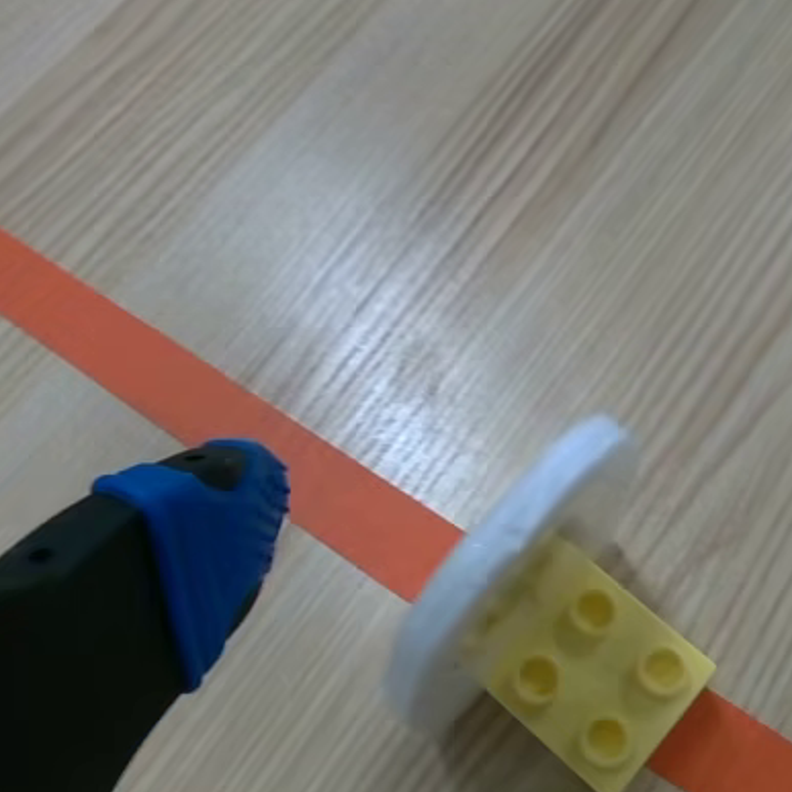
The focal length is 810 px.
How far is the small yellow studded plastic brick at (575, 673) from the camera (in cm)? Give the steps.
Actual span ≈ 3.3 cm
Opposite edges: (530, 727), (637, 601)
Span in the image = √((637 - 530)² + (727 - 601)²) = 165 px
Depth = focal length · actual span / span in the image = 810 · 3.3 / 165 = 16.2 cm
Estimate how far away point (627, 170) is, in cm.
22.5
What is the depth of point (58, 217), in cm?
24.2
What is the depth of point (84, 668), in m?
0.082
